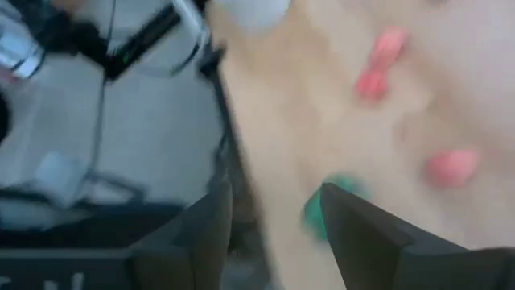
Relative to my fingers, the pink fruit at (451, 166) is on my right.
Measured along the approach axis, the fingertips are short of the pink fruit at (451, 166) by 77 millimeters.
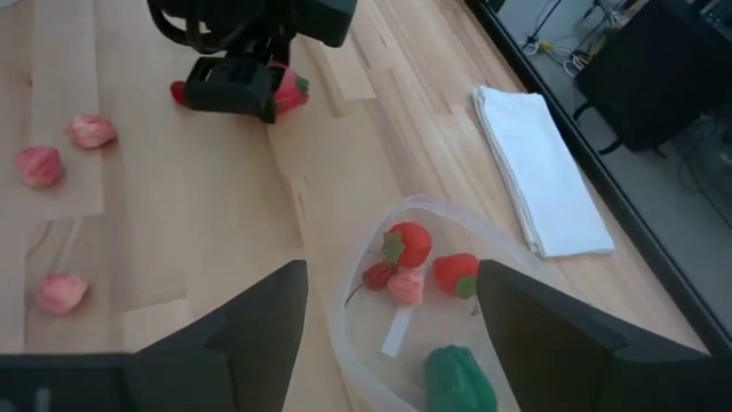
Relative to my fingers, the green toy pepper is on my right.
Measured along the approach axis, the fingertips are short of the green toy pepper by 87 millimeters.
